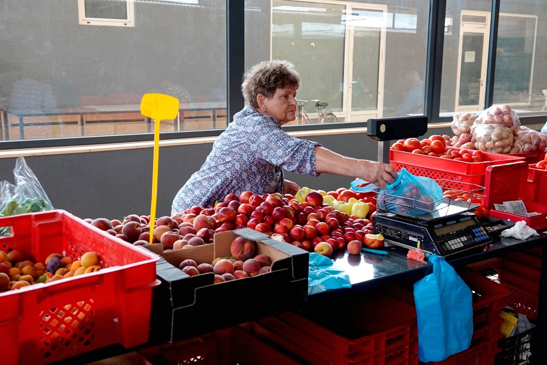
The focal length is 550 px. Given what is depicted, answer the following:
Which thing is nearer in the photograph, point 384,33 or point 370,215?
point 370,215

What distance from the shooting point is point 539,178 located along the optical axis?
264cm

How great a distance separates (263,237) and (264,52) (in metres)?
3.72

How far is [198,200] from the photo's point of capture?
261 centimetres

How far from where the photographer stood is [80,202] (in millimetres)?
4055

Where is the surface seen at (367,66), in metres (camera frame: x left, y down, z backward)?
(-1.01, -1.24, -5.87)

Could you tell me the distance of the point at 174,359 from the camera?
1.89 m

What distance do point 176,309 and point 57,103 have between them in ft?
11.1

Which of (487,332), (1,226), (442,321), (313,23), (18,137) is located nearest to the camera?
(1,226)

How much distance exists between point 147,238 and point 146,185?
274 centimetres

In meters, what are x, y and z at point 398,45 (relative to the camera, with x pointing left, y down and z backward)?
(-1.38, -1.50, -6.02)

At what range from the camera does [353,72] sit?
5797 millimetres

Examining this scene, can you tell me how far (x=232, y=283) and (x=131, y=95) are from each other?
3459 millimetres

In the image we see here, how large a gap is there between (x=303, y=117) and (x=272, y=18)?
1002 mm

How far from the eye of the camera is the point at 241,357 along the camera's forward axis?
6.61 feet

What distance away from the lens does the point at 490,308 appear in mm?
2162

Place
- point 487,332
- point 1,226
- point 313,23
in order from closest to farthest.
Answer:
1. point 1,226
2. point 487,332
3. point 313,23

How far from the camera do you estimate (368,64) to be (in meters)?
5.86

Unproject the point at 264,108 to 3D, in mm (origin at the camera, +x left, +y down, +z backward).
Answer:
(46, -361, -2664)

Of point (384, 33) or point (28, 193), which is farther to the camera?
point (384, 33)

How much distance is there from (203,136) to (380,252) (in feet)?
9.75

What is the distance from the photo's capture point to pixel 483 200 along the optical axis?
2.47 meters

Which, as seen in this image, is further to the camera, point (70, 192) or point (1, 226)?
point (70, 192)
